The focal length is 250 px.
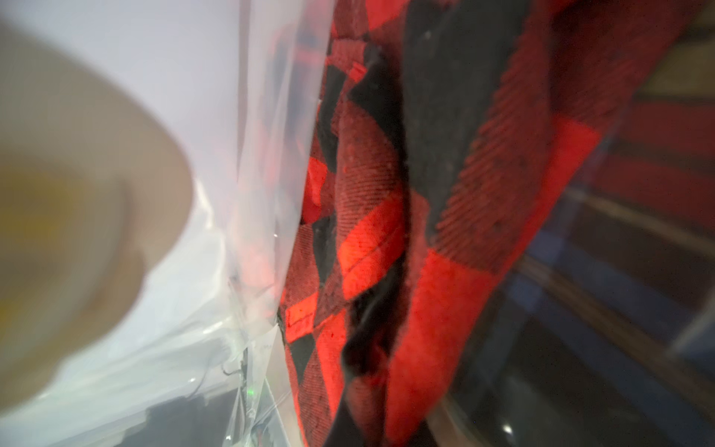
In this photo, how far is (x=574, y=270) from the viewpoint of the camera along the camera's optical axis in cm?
5.7

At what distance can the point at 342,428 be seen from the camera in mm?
65

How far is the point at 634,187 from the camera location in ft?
0.16

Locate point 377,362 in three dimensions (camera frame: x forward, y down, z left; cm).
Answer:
(7.4, 3.9, -0.5)

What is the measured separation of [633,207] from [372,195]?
0.06m

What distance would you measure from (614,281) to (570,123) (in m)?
0.03

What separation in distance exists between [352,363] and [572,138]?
75 mm

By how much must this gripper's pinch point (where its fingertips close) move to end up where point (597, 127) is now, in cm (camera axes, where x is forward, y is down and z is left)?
(-4.5, -6.8, -4.7)

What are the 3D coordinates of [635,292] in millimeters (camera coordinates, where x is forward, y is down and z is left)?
(50, 13, -55)

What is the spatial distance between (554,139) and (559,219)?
1.8 cm

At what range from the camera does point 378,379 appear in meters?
0.07

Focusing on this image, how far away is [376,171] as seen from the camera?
0.245ft

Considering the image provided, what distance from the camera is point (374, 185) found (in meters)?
0.07

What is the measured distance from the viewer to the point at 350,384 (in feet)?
0.24

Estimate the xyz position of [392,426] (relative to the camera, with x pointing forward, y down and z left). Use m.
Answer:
(0.066, 0.050, -0.009)

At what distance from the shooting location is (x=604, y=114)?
0.05 m

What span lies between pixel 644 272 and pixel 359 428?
0.07 m

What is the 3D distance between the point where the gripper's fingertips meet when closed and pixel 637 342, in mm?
77

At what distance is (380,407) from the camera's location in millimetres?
67
